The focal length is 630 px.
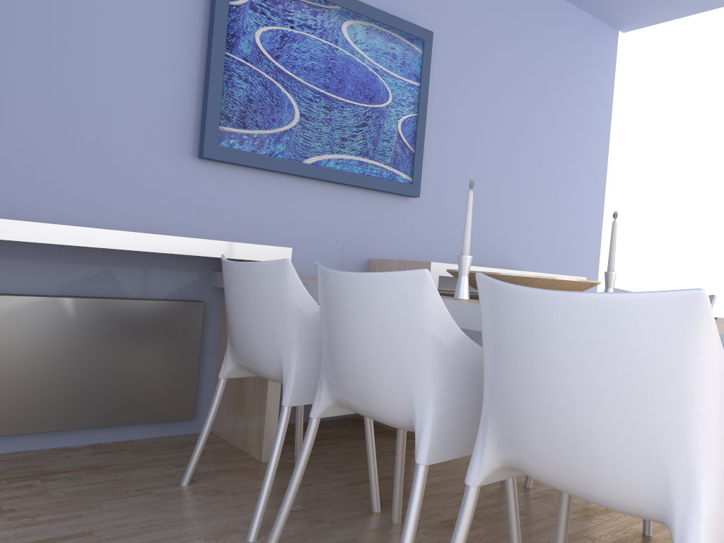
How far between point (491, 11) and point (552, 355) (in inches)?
128

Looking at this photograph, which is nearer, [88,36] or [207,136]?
[88,36]

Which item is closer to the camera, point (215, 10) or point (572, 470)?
point (572, 470)

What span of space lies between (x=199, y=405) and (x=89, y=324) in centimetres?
63

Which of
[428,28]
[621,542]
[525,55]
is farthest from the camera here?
[525,55]

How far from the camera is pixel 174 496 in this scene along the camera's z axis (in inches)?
79.4

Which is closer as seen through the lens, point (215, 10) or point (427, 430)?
point (427, 430)

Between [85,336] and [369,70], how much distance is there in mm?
1833

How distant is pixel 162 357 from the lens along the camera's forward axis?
8.41 ft

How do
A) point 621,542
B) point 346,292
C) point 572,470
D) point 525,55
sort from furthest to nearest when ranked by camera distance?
1. point 525,55
2. point 621,542
3. point 346,292
4. point 572,470

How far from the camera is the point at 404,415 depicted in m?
1.44

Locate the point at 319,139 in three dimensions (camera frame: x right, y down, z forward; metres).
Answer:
(-0.20, -0.63, 2.99)

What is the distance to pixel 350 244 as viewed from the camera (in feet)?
10.6

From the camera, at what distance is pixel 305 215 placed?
3043mm

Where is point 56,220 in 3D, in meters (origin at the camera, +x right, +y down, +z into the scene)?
(-1.15, -0.19, 2.36)

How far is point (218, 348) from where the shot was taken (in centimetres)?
280

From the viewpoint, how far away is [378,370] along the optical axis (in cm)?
145

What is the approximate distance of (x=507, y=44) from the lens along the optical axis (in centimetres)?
389

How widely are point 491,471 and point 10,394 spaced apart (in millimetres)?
1800

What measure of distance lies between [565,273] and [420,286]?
10.8 ft

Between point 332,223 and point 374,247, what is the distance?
0.98 feet

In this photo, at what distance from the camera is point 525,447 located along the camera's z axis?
3.74ft

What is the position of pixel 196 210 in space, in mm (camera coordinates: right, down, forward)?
(-714, -264, 2702)
